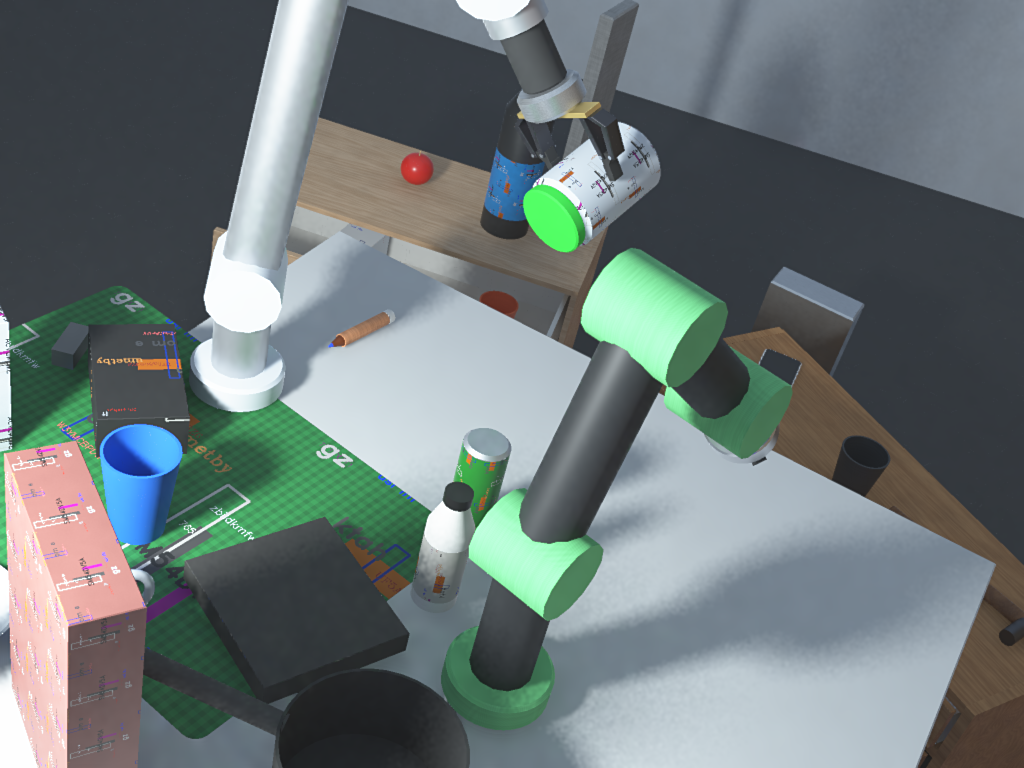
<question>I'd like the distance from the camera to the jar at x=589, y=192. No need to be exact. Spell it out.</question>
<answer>one hundred forty-five centimetres</answer>
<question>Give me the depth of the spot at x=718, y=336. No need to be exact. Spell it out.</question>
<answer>one hundred eighteen centimetres</answer>
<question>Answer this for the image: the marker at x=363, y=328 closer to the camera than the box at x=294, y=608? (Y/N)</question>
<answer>N</answer>
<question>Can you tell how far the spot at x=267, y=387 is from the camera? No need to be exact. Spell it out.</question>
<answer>one hundred sixty-two centimetres</answer>
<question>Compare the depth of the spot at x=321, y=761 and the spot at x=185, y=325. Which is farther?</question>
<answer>the spot at x=185, y=325</answer>
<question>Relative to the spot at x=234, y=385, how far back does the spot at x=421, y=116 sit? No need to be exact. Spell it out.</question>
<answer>two hundred fifty-three centimetres</answer>
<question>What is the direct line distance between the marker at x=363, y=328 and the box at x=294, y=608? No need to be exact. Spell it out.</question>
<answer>fifty centimetres</answer>
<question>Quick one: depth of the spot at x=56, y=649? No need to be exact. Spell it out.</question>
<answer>one hundred three centimetres</answer>
